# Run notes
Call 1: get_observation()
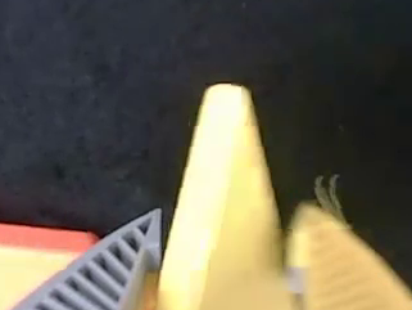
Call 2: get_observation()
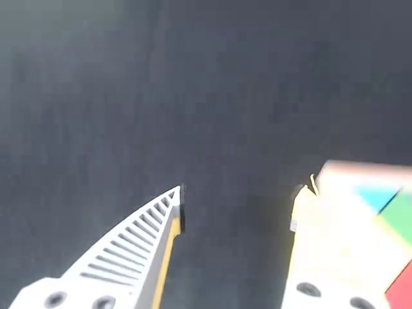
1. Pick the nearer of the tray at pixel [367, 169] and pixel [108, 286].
pixel [108, 286]
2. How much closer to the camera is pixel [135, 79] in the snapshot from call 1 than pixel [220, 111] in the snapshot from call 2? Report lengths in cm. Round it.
16 cm
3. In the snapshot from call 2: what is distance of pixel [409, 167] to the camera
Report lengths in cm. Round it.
around 24 cm
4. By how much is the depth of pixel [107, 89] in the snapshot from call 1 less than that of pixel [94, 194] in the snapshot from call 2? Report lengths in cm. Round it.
13 cm
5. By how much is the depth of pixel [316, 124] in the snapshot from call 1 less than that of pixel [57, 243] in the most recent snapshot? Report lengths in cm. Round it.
11 cm
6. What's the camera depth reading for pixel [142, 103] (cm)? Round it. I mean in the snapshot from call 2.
around 27 cm
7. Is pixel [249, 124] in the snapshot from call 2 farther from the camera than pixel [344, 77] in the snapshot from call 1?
yes
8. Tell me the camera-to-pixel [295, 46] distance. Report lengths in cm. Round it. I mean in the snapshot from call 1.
around 10 cm
